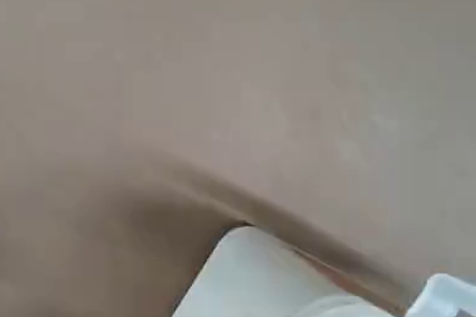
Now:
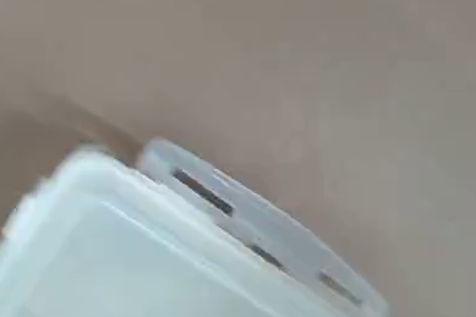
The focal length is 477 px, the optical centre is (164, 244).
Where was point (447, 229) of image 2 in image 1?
out of view
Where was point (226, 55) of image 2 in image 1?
[408, 108]
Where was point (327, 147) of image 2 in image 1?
out of view
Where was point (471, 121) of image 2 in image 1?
out of view
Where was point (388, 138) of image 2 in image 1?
out of view
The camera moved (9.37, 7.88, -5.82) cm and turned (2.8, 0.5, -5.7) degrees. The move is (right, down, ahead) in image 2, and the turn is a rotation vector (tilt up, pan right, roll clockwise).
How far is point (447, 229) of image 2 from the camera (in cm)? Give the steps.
Same point in image 1: out of view, so can't triangulate
Depth by eye ≈ 38.9 cm
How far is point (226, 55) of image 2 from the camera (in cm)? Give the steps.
Same point in image 1: (408, 108)
Lens distortion: small
Corrected for the turn = (408, 108) rotated by (-2.8, -0.5, 5.7) degrees = (411, 158)
Disparity in x = 411 - 226 = 185 px
Pixels from centre = 411 - 164 = 247 px
Depth = (focal length · move right - pixels from centre · move ahead) / disparity = (477 · 9.37 - 247 · (-5.82)) / 185 = (4469.49 - (-1437.54)) / 185 = 5907.03 / 185 = 31.9 cm
